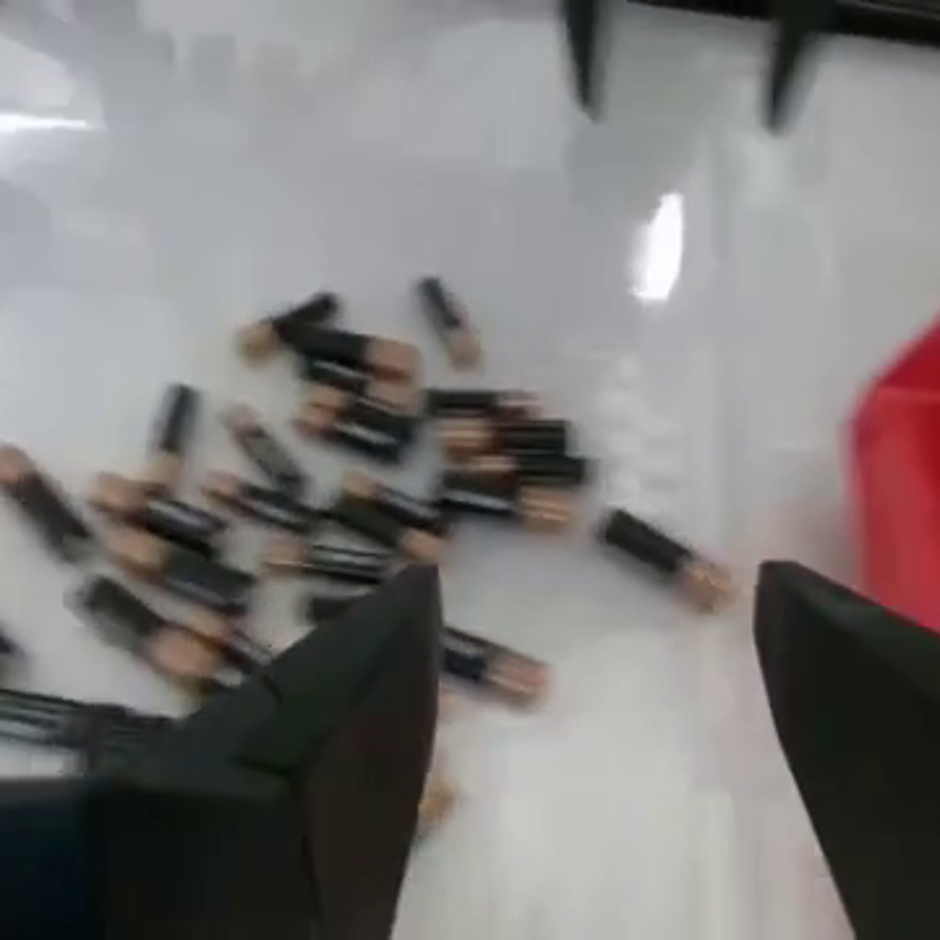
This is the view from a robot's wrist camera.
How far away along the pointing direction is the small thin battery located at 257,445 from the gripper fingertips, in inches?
Roughly 7.4 in.

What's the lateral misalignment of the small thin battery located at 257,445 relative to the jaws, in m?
Left 0.104 m.

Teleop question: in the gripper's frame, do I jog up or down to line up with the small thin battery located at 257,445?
Down.

